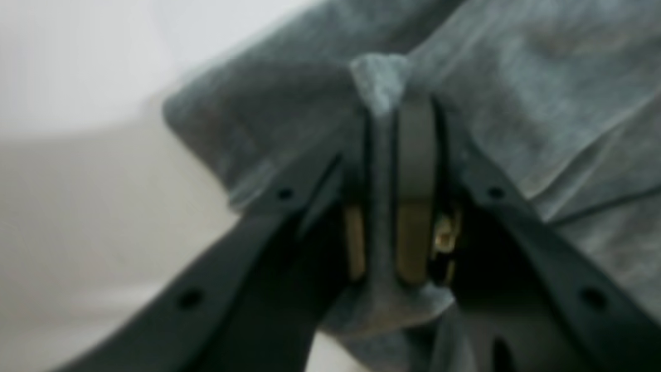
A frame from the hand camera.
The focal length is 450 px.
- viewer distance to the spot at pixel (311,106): 0.158 metres
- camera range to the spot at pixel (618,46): 0.118 metres
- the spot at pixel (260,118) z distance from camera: 0.164 metres
